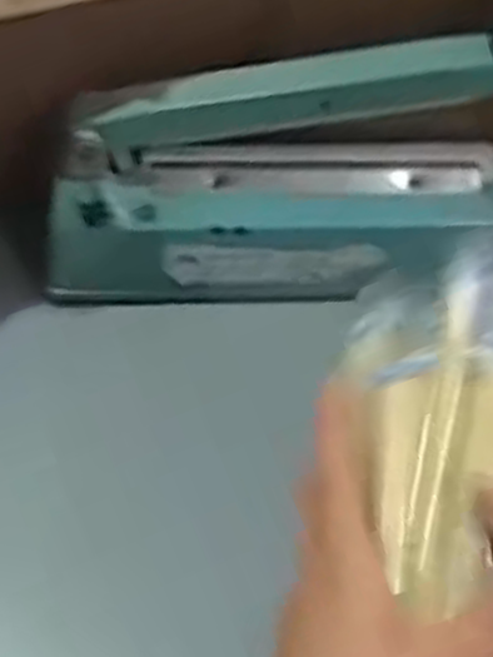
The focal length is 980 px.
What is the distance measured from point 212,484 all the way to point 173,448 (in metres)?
0.047

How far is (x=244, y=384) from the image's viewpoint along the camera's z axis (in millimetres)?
830

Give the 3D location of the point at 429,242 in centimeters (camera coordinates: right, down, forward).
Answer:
(11.2, -5.1, 63.3)

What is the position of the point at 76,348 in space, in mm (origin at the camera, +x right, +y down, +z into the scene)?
(-142, 18, 816)

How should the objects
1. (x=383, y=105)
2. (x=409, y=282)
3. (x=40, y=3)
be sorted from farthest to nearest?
(x=409, y=282)
(x=383, y=105)
(x=40, y=3)

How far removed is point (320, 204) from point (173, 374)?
0.255 metres

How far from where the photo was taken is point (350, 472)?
1.238ft

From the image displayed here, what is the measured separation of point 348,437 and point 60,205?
0.282 metres

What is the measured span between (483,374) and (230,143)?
27.7 centimetres

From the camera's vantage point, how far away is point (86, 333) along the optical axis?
81.4 centimetres

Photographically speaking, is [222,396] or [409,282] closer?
[409,282]

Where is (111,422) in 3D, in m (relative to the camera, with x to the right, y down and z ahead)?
(-0.115, 0.081, 0.831)

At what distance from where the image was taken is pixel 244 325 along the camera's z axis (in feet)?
2.683

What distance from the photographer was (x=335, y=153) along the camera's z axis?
61.3 cm

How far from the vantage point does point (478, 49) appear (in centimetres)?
58.0

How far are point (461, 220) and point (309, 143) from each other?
106 mm

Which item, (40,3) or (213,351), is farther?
(213,351)

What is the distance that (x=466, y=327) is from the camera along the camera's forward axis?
36.7 cm

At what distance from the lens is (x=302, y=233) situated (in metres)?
0.623

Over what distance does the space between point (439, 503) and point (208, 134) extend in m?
0.303

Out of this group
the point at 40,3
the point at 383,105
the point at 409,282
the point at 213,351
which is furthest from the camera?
the point at 213,351

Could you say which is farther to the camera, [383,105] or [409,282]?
[409,282]

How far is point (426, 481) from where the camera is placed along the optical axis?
0.366 m
